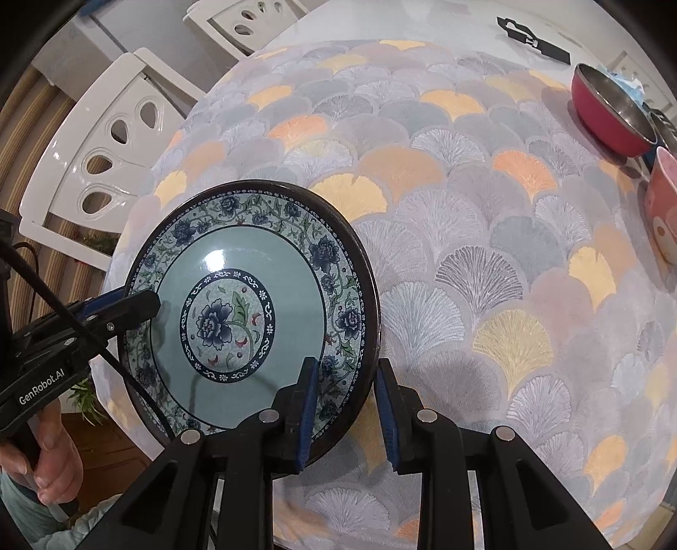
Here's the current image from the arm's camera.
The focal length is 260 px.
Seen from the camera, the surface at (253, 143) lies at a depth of 19.5 centimeters.
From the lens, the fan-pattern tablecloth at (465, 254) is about 14.2 centimeters away.
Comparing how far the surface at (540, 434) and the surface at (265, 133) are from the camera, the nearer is the surface at (540, 434).
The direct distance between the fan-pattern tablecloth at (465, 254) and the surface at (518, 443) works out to 11.4 centimeters.
